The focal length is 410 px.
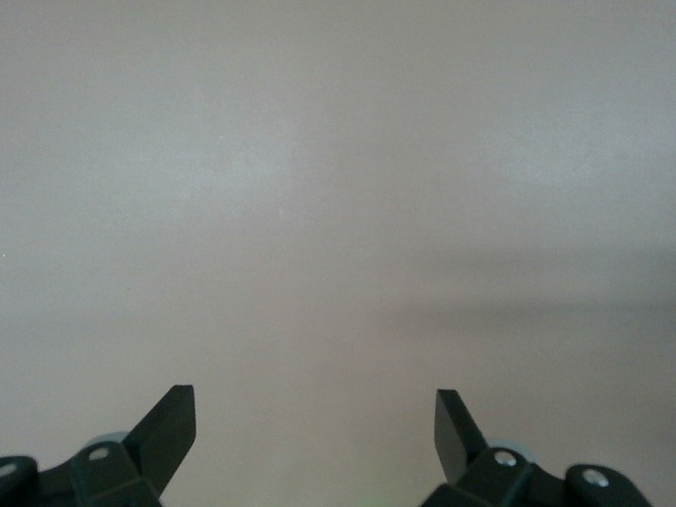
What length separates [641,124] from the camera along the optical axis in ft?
1.881

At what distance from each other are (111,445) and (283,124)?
1.753ft

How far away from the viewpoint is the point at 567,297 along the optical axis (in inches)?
23.81

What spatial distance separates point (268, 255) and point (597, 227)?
0.482 meters

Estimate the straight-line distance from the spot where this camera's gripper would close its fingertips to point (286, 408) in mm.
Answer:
506

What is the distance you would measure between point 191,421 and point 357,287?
1.525 feet

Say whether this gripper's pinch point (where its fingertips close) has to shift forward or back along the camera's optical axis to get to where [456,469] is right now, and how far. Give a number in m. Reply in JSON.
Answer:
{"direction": "back", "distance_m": 0.039}

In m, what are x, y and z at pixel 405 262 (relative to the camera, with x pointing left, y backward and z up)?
(-0.094, -0.604, -0.006)

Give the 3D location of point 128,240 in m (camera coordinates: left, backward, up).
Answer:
(0.319, -0.609, 0.027)

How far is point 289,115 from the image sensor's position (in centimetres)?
58.3

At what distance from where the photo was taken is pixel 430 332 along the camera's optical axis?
24.23 inches

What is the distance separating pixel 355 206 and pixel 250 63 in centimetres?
25.0

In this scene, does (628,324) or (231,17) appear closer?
(231,17)

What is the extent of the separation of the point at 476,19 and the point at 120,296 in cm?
65.4

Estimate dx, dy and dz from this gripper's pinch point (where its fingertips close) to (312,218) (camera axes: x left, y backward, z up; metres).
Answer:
(0.032, -0.435, 0.121)

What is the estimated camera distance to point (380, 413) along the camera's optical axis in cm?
63.2

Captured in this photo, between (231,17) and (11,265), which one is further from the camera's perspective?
(11,265)

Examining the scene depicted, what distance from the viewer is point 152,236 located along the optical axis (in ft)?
1.993

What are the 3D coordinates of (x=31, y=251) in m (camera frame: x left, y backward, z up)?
(0.470, -0.614, 0.009)

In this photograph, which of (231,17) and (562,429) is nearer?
(231,17)

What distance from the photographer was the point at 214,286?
0.615 meters

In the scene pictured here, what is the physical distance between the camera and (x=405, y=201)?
23.37 inches

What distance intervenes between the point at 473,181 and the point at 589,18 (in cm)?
26.8

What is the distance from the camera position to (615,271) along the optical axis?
0.599m

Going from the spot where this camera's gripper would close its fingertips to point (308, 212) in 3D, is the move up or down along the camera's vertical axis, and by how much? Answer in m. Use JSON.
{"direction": "up", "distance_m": 0.128}
